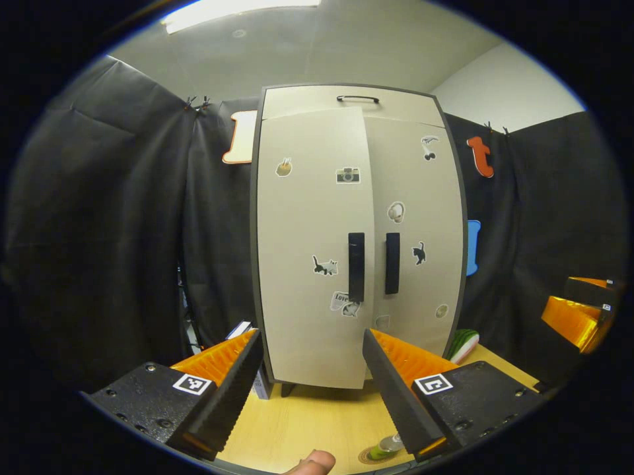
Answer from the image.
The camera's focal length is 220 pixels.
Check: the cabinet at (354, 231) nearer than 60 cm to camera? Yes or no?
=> yes
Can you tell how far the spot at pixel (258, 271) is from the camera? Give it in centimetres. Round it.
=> around 44 cm
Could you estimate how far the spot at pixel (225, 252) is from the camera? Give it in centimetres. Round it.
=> around 79 cm
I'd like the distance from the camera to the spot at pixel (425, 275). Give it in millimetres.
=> around 403 mm
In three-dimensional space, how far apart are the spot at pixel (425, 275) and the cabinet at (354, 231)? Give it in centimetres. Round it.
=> around 20 cm
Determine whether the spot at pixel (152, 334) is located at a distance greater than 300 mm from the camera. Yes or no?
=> yes
